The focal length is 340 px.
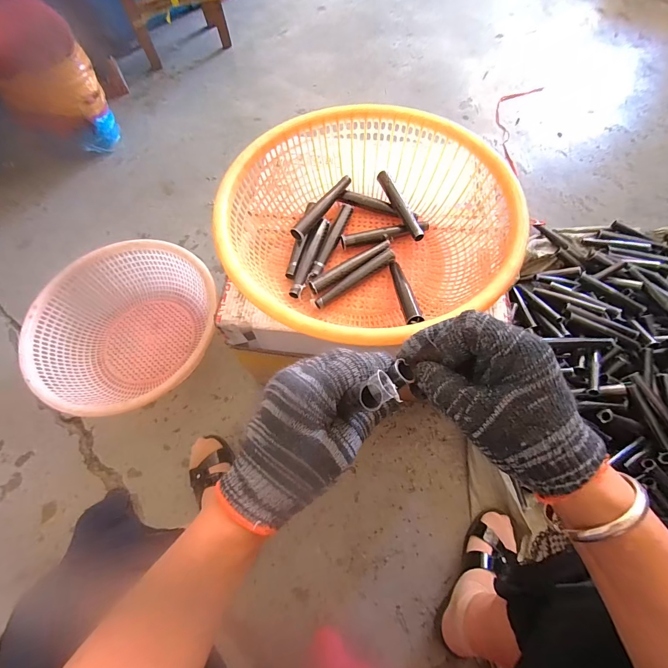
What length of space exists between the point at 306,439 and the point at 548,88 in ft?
5.00

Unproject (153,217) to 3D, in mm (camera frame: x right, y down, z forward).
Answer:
(-534, -344, 1011)

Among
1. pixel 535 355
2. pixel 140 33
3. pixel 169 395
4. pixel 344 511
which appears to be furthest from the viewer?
pixel 140 33

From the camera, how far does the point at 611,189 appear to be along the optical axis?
988 mm

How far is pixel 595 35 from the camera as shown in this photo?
4.272 feet

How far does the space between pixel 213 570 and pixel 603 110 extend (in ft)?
5.19

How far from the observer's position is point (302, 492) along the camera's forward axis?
8.44 inches

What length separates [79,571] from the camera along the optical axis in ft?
0.93

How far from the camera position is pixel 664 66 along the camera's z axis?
3.962 ft

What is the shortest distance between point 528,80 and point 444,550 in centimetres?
148.8

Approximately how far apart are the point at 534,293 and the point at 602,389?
0.26 metres

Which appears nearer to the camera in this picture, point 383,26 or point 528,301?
point 528,301

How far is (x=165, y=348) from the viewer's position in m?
0.83

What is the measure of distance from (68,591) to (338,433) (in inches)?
10.23

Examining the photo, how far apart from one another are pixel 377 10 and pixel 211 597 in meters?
1.93

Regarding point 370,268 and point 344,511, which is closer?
point 370,268

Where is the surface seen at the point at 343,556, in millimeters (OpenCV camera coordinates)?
(18, 420, 644)

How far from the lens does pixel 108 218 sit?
1.00 m

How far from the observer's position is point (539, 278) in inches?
32.36

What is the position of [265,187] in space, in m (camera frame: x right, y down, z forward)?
(-0.110, -0.233, 0.545)

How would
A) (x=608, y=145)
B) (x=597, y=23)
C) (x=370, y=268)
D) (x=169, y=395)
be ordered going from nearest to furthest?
(x=370, y=268) → (x=169, y=395) → (x=608, y=145) → (x=597, y=23)

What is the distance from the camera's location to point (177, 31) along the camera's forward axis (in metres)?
1.34

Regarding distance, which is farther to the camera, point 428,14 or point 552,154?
point 428,14
